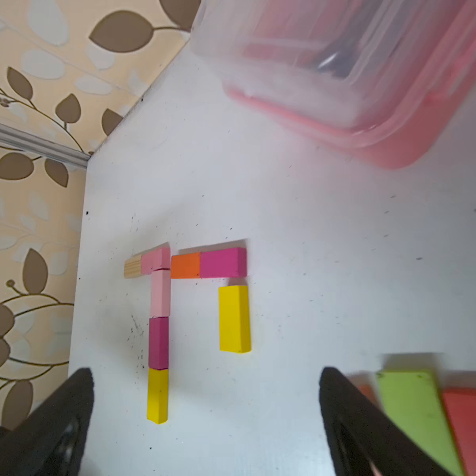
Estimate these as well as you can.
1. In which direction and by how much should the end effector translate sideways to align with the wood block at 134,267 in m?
Left by 0.117 meters.
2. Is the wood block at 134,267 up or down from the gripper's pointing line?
Down.
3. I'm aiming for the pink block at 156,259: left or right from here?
Left.
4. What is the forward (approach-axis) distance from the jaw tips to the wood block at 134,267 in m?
0.309 meters.
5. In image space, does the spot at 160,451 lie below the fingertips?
Yes.
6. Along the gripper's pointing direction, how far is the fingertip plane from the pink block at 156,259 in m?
0.272 meters.
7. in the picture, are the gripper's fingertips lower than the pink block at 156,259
Yes.
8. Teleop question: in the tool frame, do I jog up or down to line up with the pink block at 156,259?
Down.
